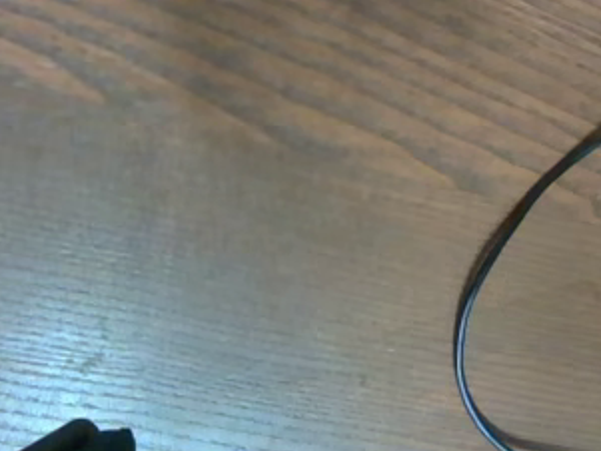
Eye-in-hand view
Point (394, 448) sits 31.4 centimetres from the camera.
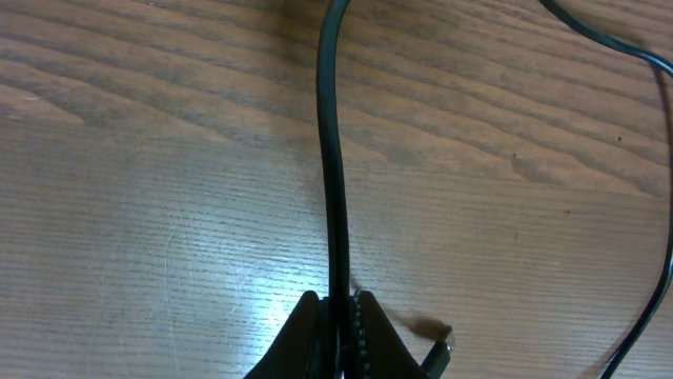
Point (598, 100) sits 20.9 centimetres from the camera.
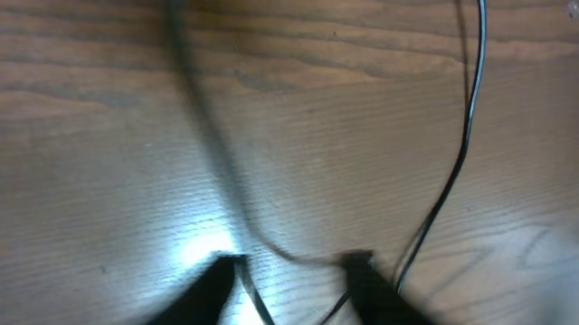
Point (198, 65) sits 18.1 centimetres from the camera.
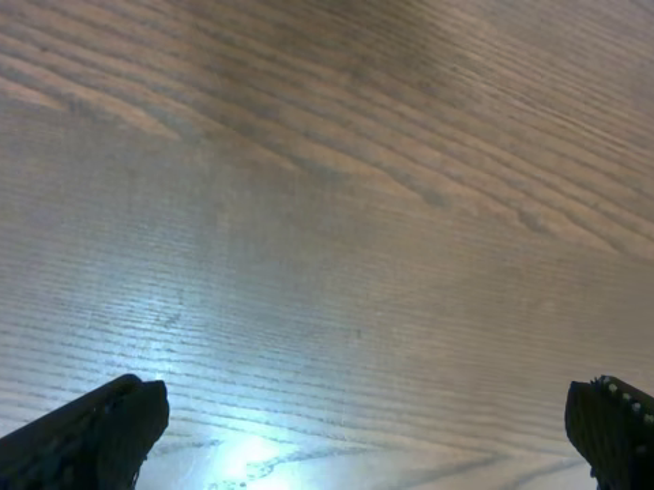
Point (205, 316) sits 28.5 centimetres from the camera.
